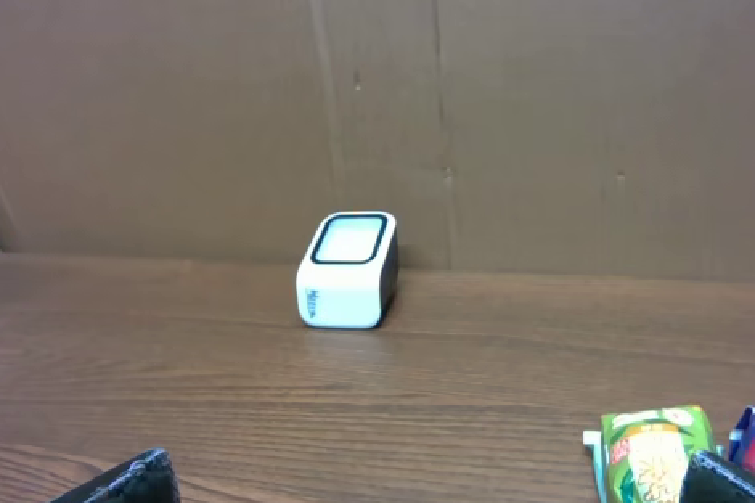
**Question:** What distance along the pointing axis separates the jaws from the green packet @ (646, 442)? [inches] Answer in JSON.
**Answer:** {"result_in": 5.1}

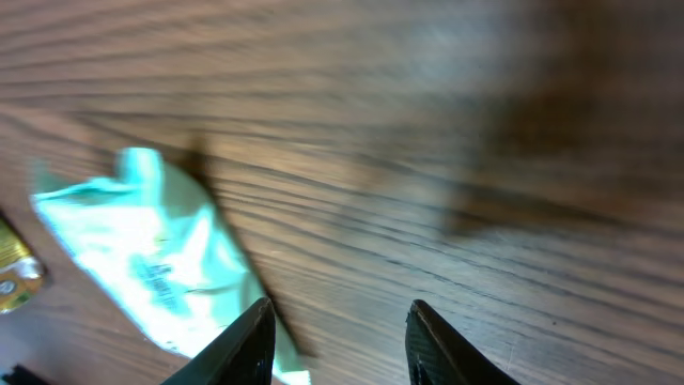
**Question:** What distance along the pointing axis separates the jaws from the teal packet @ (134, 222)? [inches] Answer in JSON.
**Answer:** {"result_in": 1.4}

